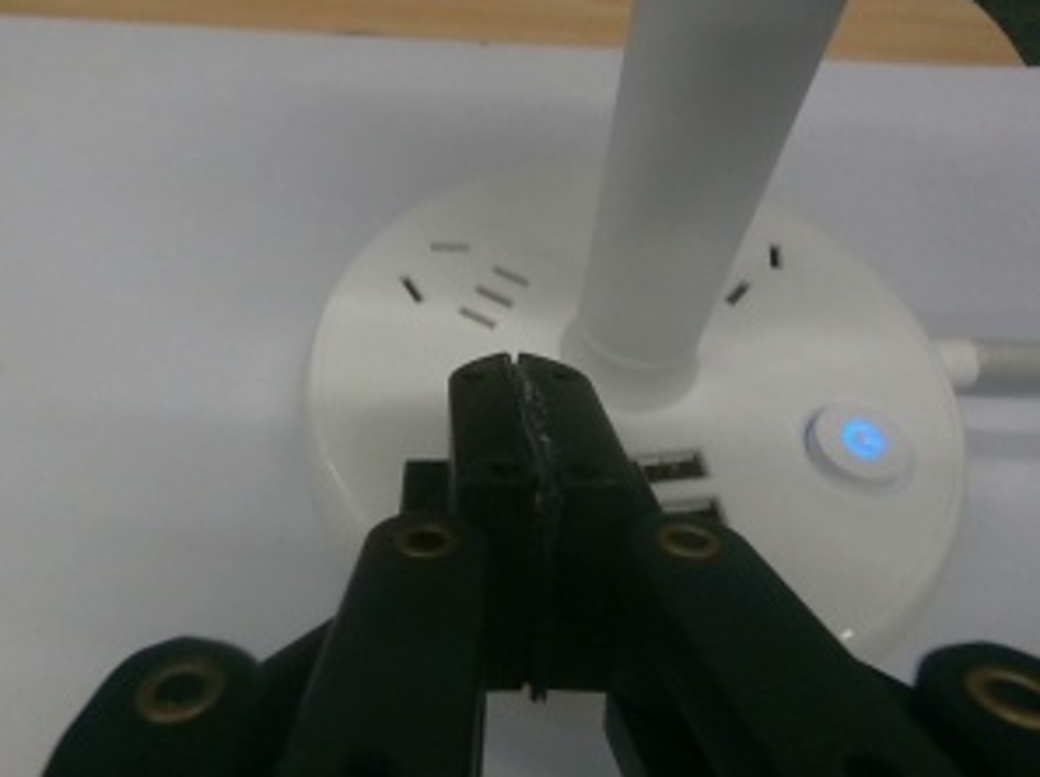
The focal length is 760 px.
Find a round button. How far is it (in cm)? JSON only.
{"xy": [856, 442], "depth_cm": 12.7}
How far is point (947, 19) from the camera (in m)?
0.314
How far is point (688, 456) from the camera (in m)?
0.127
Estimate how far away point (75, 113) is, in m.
0.234
